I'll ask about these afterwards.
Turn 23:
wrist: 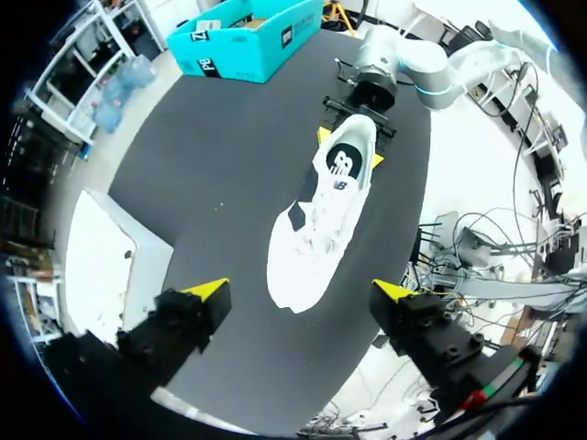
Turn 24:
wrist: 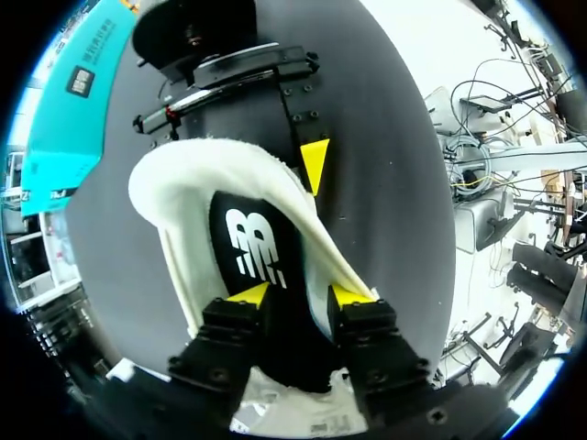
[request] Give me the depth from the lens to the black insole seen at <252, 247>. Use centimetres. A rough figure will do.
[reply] 12 cm
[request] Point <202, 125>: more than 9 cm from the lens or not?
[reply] yes
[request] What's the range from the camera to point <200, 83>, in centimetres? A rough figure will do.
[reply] 9 cm
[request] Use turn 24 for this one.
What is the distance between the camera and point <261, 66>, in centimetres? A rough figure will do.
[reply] 9 cm
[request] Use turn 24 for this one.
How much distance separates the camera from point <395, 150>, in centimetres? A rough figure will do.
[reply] 15 cm
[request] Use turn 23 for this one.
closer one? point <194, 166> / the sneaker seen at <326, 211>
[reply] the sneaker seen at <326, 211>
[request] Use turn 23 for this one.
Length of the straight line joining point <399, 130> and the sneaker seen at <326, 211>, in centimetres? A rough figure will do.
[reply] 29 cm
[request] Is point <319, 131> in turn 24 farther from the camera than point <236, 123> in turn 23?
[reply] no
